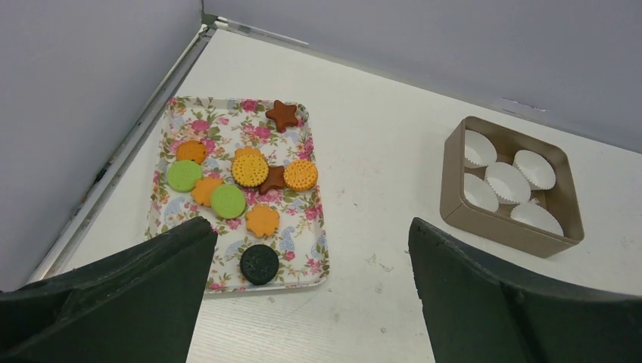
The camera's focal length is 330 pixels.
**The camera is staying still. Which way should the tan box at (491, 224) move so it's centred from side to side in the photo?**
left

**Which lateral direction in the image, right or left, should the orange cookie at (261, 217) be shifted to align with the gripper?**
right

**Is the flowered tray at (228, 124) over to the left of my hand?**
yes

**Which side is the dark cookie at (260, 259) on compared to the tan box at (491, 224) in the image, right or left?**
left

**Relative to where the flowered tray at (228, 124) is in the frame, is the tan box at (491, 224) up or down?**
down

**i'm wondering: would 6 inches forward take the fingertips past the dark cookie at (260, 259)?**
yes

